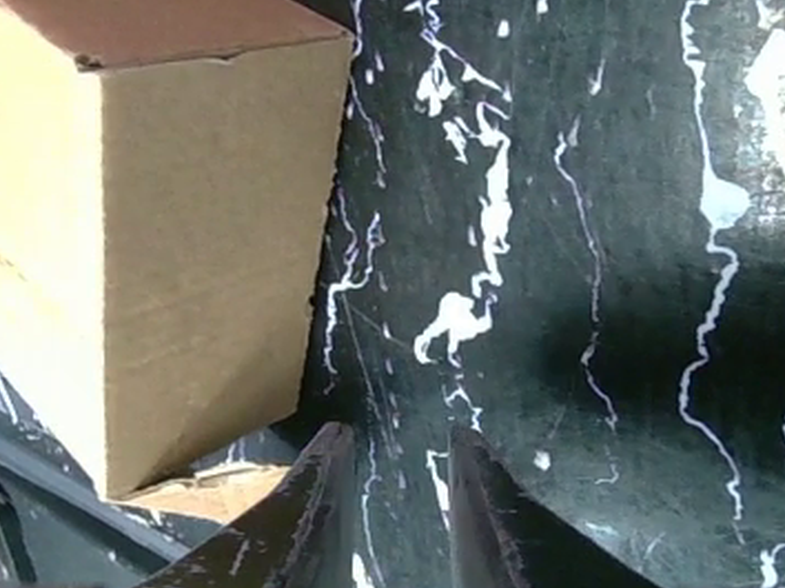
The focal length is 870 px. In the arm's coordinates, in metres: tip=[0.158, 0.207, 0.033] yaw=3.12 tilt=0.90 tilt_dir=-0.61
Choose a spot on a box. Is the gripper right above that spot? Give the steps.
Box: pixel (107, 187)
Where the gripper would land: (488, 412)
Offset right in the image: about -0.033 m
Offset up in the image: about 0.046 m
Image right, in the arm's axes = (cos(yaw), sin(yaw)) = (cos(3.12), sin(3.12)) = (-1.000, 0.022)
Image up, in the arm's axes = (-sin(yaw), cos(yaw)) = (-0.022, -1.000)
Move = offset right * image right + offset up * image up = -0.033 * (-1.000, 0.022) + 0.046 * (-0.022, -1.000) = (0.032, -0.047) m
New position = tip + move = (0.158, 0.207) + (0.032, -0.047) = (0.190, 0.160) m
Length of the move = sqrt(0.032^2 + (-0.047)^2) = 0.057 m
Lined up (within 0.02 m)? 0.057 >= 0.02, so no
